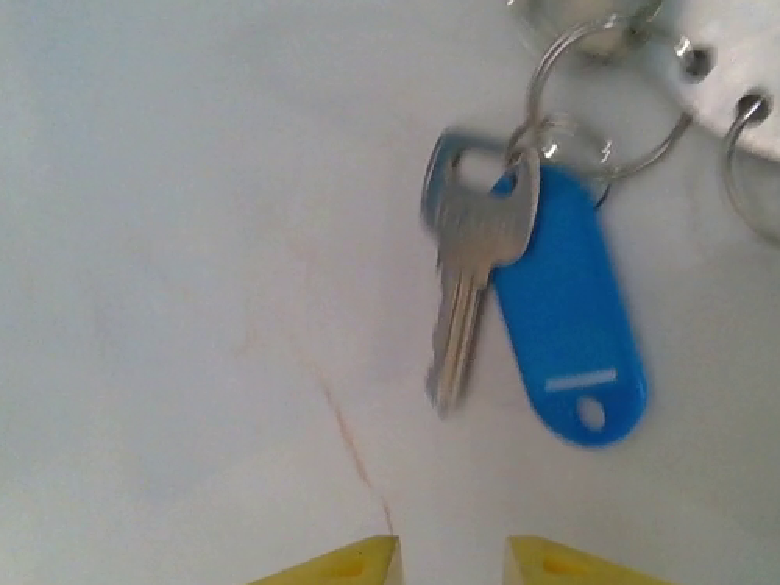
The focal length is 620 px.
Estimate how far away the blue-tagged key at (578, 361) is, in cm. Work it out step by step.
Real span ≈ 4.0 cm
Endpoints: (537, 215), (602, 445)
Span in pixels = √((602 − 537)² + (445 − 215)²) = 239 px
Depth = focal length × real span ÷ span in pixels = 620 × 4.0 ÷ 239 = 10.4 cm
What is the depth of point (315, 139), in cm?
12.2
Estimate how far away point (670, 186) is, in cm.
9.1
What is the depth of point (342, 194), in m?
0.122
